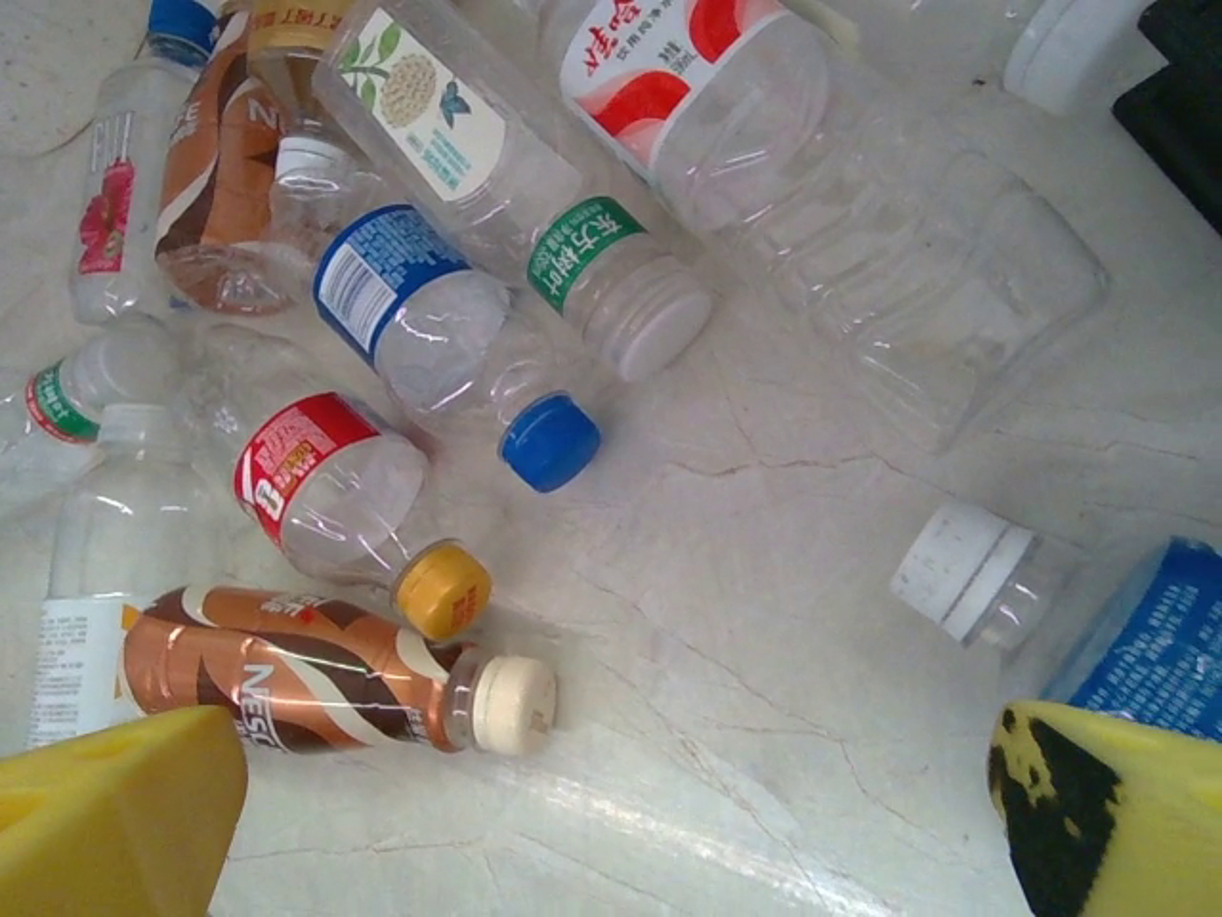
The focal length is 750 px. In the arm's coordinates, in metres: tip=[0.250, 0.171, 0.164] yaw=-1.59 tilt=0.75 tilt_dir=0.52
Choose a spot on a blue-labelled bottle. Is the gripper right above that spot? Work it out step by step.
Blue-labelled bottle: at (1129, 639)
Going straight down, the gripper lands at: (827, 648)
Gap right in the picture ~ 0.069 m
Gap up in the picture ~ 0.007 m
Picture right, in the arm's axes = (cos(yaw), sin(yaw)) = (cos(-1.59), sin(-1.59)) = (-0.019, -1.000)
Picture up, in the arm's axes = (-sin(yaw), cos(yaw)) = (1.000, -0.019)
Move = gap right * picture right + gap up * picture up = 0.069 * (-0.019, -1.000) + 0.007 * (1.000, -0.019) = (0.006, -0.069) m
Target = tip + move = (0.250, 0.171) + (0.006, -0.069) = (0.256, 0.102) m
Length of the move = sqrt(0.006**2 + (-0.069)**2) = 0.069 m
Lined up (within 0.02 m)? 0.069 >= 0.02, so no
